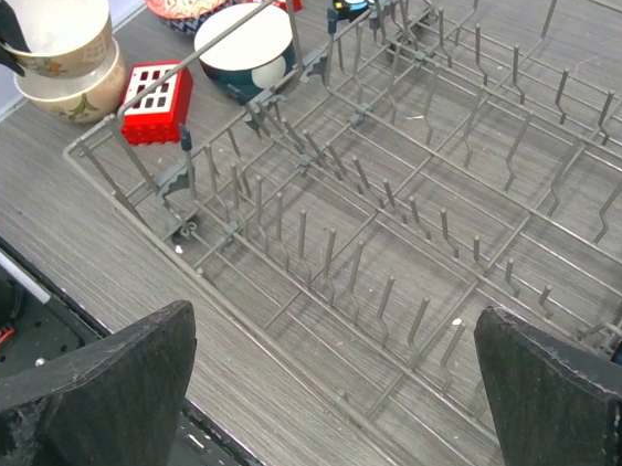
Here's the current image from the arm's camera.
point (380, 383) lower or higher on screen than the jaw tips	lower
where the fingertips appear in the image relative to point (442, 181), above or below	below
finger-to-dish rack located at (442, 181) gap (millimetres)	370
